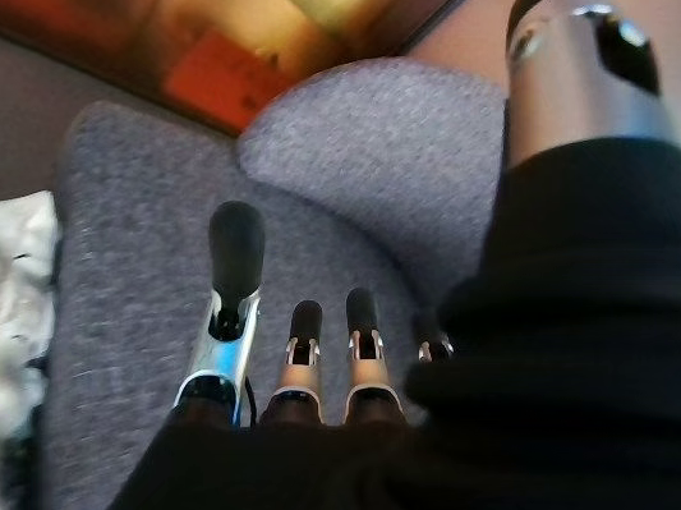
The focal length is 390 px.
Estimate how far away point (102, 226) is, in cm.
35.4
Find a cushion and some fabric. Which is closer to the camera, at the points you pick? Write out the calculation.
Cushion: pixel (146, 177), depth: about 41.1 cm
Fabric: pixel (390, 142), depth: about 57.2 cm
Depths: 41.1 < 57.2
Closer to the camera: cushion
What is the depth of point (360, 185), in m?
0.611
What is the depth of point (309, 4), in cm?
92.9
